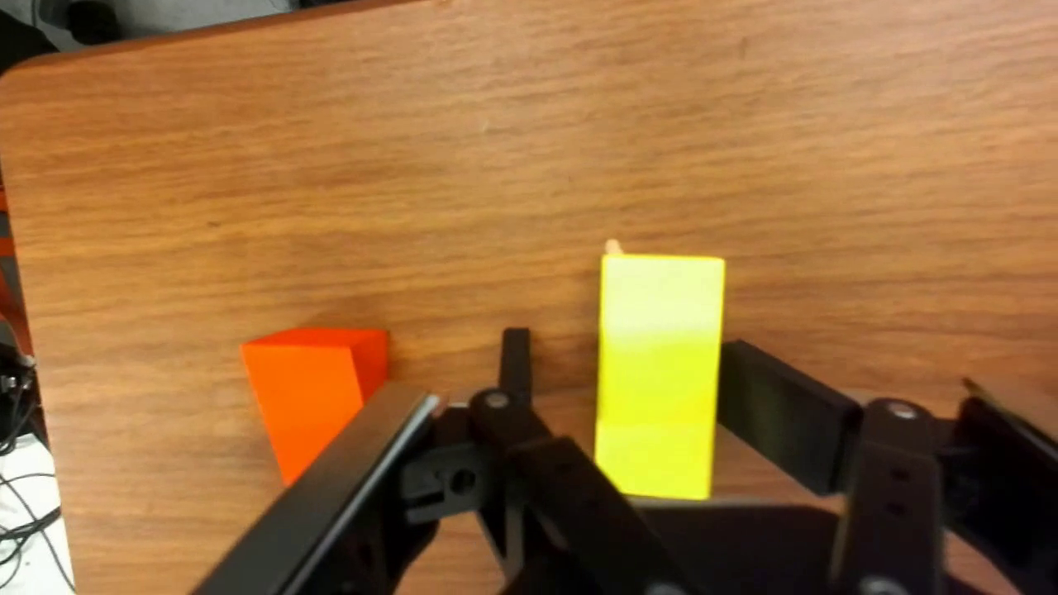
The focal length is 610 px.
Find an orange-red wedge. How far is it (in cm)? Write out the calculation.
Pixel: (306, 380)
Edge pixels: (261, 416), (387, 375)
Span in pixels = √((387 - 261)² + (416 - 375)²) = 133 px
True span ≈ 3.5 cm
Depth = focal length × true span / span in pixels = 610 × 3.5 / 133 = 16.1 cm
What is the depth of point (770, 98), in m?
0.151
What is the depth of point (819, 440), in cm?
12.0
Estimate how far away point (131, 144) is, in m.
0.181
